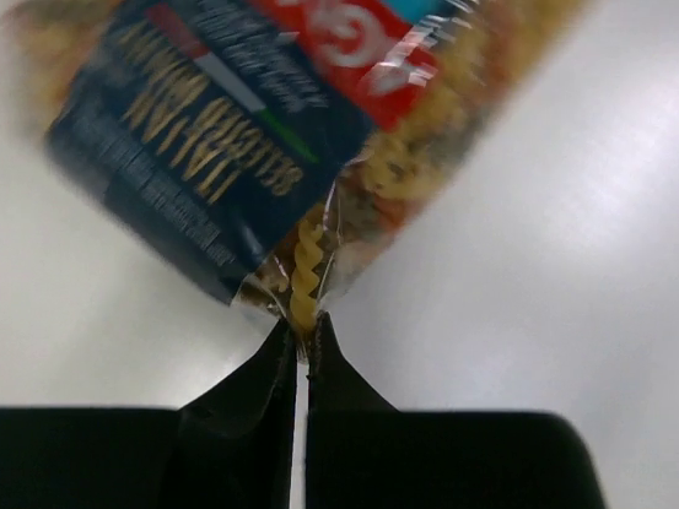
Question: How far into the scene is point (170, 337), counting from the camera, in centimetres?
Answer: 18.1 centimetres

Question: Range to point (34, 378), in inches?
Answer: 7.0 inches

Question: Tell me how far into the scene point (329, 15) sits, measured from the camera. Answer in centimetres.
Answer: 10.6 centimetres

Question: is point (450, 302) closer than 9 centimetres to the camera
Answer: No

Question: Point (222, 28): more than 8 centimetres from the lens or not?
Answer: Yes

